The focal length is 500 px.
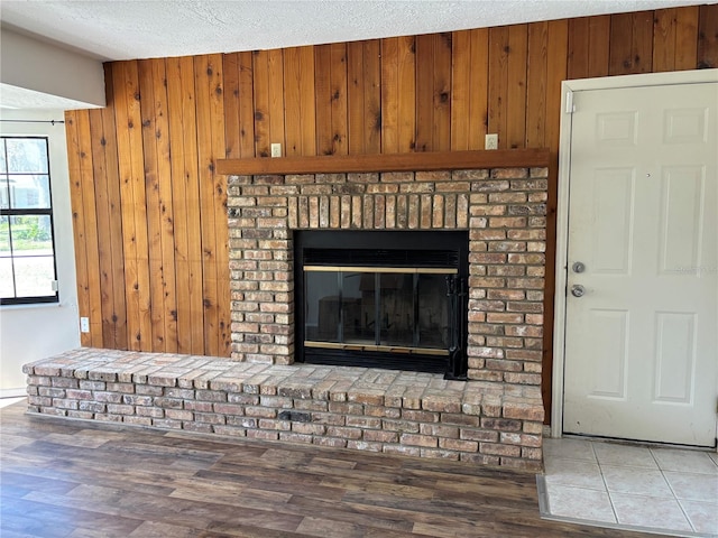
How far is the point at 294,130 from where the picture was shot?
3242 millimetres

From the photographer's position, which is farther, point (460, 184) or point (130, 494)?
point (460, 184)

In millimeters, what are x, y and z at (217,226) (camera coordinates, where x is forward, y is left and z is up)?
(3469, 991, 294)

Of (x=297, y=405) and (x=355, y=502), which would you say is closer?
(x=355, y=502)

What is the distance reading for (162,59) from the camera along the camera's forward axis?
3447 millimetres

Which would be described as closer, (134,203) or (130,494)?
(130,494)

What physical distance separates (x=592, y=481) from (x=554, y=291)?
102cm

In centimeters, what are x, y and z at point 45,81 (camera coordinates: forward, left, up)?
(308, 195, 117)

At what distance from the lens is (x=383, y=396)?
9.03 ft

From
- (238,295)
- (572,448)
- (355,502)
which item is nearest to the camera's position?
(355,502)

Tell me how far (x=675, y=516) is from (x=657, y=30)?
2.42m

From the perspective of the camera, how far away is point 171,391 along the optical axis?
3.13 meters

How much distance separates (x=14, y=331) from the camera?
3.84 metres

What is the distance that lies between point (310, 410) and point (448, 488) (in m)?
0.89

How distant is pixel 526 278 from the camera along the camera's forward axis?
9.36 feet

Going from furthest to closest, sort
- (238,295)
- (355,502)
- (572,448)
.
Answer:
(238,295) > (572,448) > (355,502)

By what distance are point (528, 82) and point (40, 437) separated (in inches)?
142

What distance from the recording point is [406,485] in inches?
95.7

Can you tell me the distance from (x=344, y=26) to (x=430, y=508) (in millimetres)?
2554

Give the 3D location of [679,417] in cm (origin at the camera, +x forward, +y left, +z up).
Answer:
(280, -180, -84)

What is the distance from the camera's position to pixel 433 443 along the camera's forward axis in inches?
106

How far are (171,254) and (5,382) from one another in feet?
5.61

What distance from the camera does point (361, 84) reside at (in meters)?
3.09
